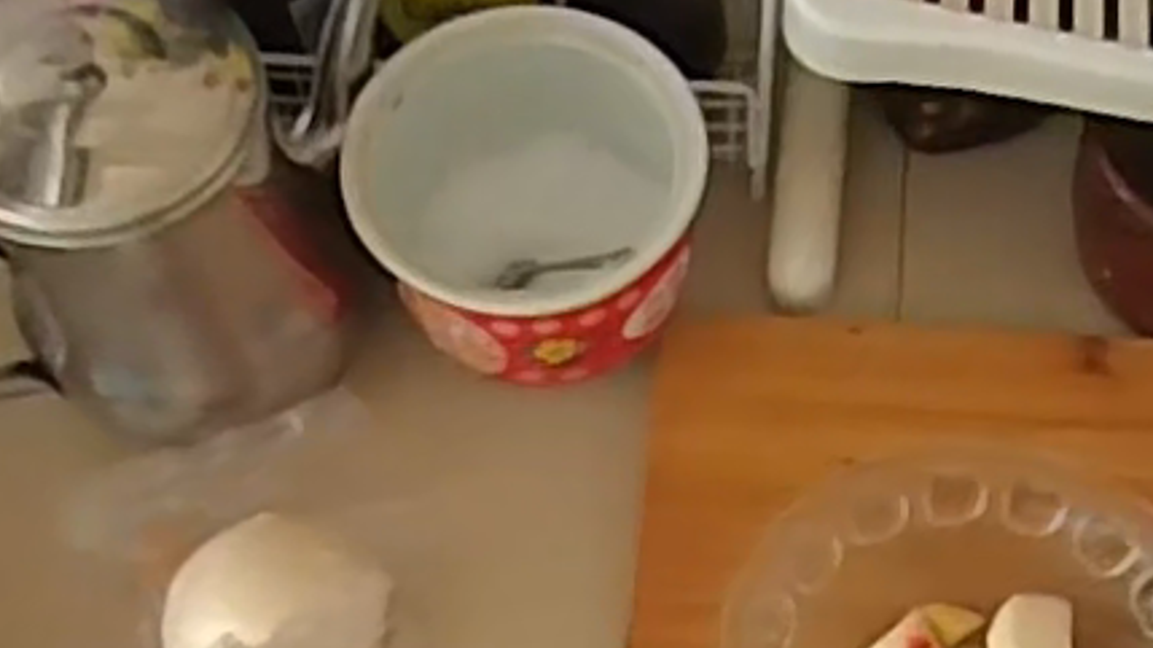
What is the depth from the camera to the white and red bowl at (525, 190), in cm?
58.8
